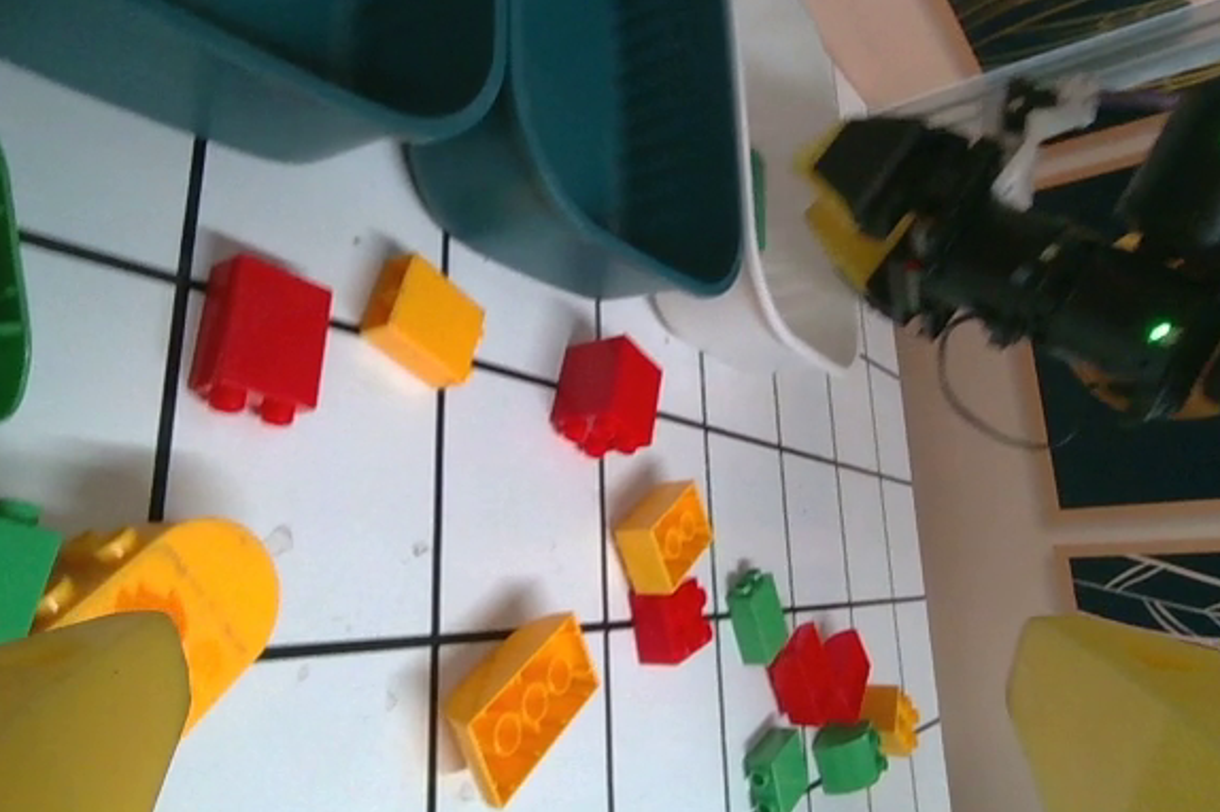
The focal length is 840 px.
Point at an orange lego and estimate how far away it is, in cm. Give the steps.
Location: (526, 696)
Endpoints: (466, 764), (578, 623)
Size in the image = √((578 − 466)² + (764 − 623)²) = 180 px
True size ≈ 6.5 cm
Distance from the camera = focal length × true size ÷ size in the image = 840 × 6.5 ÷ 180 = 30.3 cm
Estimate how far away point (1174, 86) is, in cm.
76.2
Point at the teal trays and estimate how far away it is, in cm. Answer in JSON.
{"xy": [611, 69], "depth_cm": 43.7}
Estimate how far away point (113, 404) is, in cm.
21.1
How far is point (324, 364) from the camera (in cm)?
26.6
